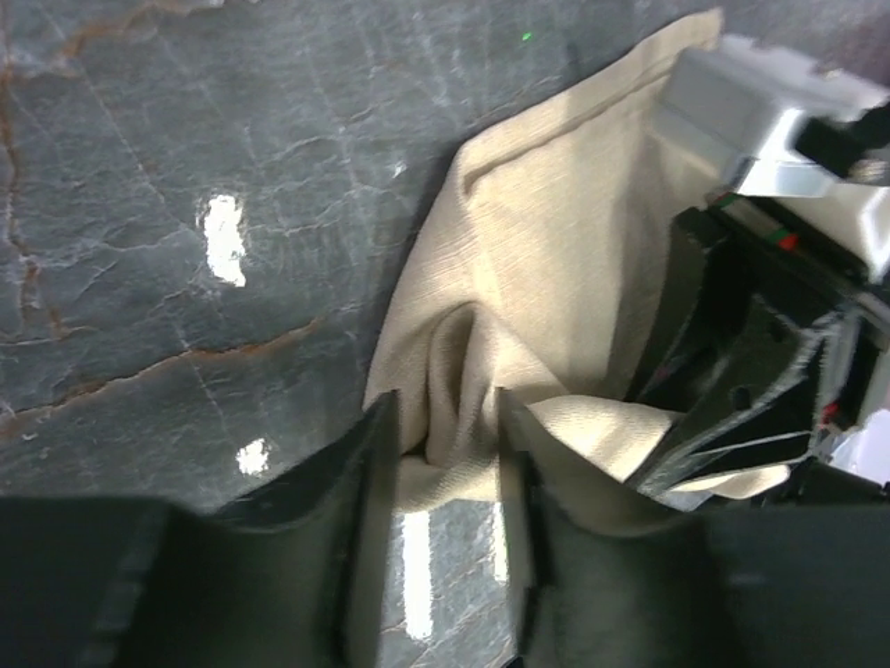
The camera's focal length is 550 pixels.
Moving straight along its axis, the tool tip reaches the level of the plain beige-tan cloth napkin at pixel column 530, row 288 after 0.057 metres.
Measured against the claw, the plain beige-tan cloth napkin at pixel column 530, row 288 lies right.
